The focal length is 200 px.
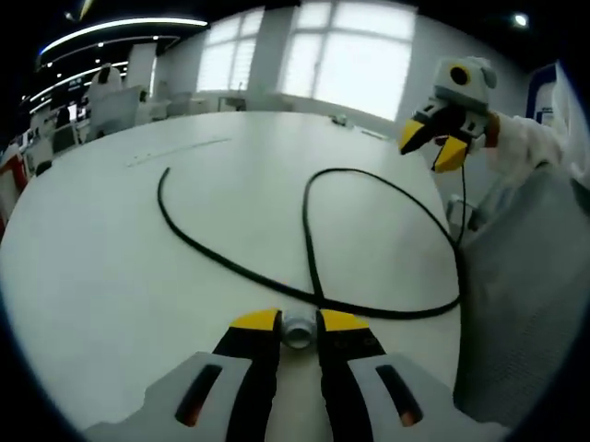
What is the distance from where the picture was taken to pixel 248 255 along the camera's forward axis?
0.168 m

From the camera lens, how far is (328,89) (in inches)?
79.55

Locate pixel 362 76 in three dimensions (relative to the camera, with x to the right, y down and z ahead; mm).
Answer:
(771, -1706, 1731)

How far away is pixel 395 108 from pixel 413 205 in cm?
207.8

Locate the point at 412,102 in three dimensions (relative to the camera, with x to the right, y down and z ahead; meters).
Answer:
(1.280, -1.324, 1.584)

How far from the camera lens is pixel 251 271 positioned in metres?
0.151

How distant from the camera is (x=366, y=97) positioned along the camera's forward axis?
1846 millimetres

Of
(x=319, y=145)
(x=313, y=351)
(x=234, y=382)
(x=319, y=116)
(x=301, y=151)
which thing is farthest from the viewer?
(x=319, y=116)

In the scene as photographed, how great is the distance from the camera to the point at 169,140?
42.2 cm

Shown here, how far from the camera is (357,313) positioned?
0.443 ft

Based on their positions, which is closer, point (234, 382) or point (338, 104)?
point (234, 382)

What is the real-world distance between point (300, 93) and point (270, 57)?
824 millimetres

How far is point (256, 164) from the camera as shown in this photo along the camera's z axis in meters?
0.348

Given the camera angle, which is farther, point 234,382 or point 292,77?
point 292,77

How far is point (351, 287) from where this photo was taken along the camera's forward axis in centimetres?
15.9

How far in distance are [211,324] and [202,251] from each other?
0.227 feet

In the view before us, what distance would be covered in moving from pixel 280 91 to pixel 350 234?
2.819 m
